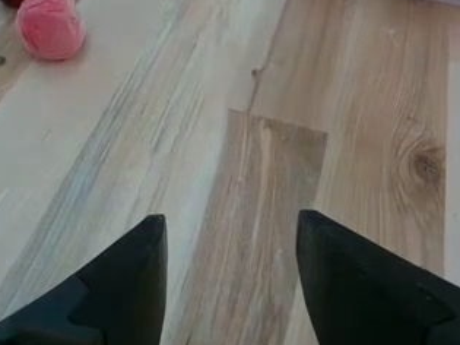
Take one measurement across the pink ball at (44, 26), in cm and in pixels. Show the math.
Actual size ≈ 2.6 cm
Edges: (21, 36), (78, 13)
Size in pixels = √((78 − 21)² + (36 − 13)²) = 61 px
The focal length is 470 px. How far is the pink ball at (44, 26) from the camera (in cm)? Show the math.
Depth = focal length × actual size / size in pixels = 470 × 2.6 / 61 = 20.0 cm
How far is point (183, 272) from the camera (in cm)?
15.0
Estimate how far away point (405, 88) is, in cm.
19.9
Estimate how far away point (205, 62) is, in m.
0.209
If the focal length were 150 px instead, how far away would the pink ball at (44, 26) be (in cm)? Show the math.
Depth = focal length × actual size / size in pixels = 150 × 2.6 / 61 = 6.4 cm
